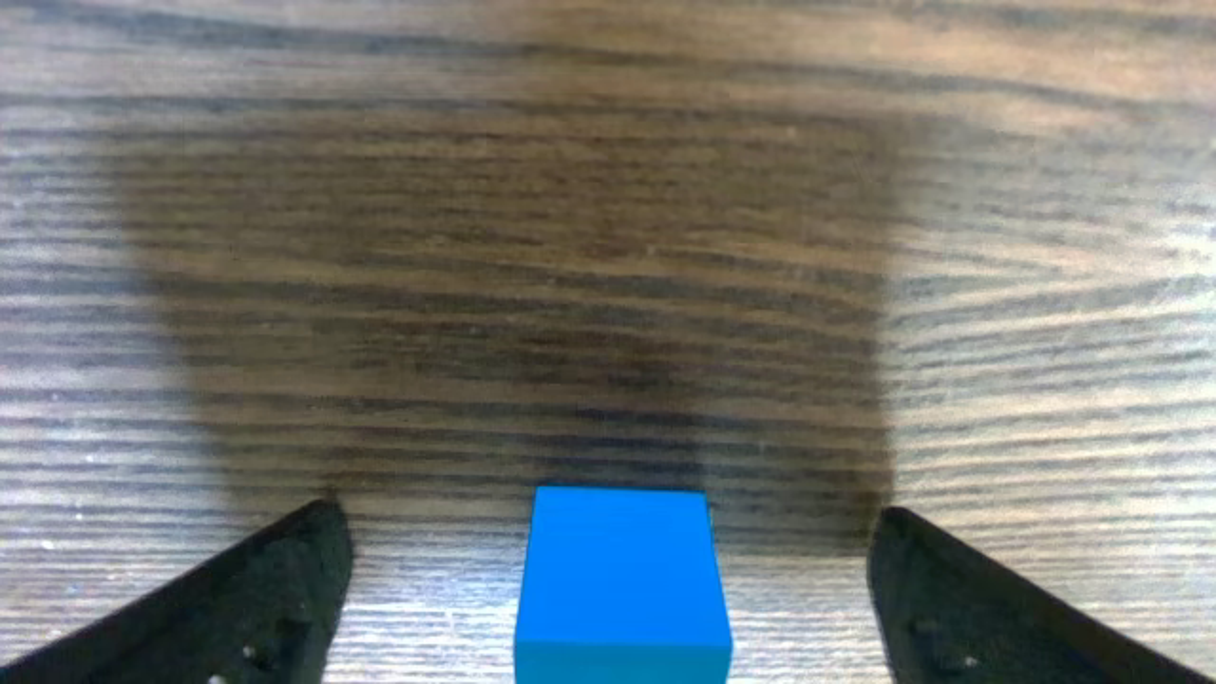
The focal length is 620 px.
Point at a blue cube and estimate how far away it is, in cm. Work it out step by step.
Location: (622, 624)
Opposite edges: (523, 585), (721, 585)
Span in the image = 721 - 523 = 198 px
Physical span: about 2.5 cm
Depth = focal length * physical span / span in the image = 620 * 2.5 / 198 = 7.8 cm
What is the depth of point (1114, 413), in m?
0.088
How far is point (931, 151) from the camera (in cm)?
7.2
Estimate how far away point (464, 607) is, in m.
0.105
